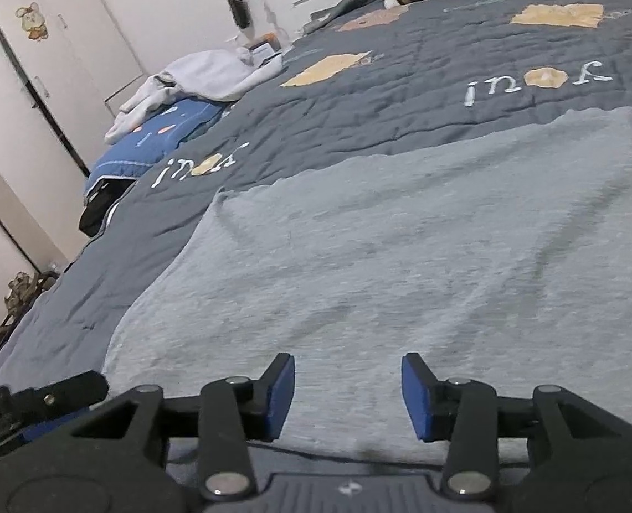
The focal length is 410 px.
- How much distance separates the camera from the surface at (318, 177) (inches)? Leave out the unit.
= 16.8
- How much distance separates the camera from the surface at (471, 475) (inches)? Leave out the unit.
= 2.2
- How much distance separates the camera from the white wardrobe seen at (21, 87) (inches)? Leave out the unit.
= 61.7
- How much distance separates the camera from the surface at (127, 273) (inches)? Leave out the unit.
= 20.6
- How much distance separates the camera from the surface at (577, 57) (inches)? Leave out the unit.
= 17.6
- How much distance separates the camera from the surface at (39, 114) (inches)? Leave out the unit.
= 65.8
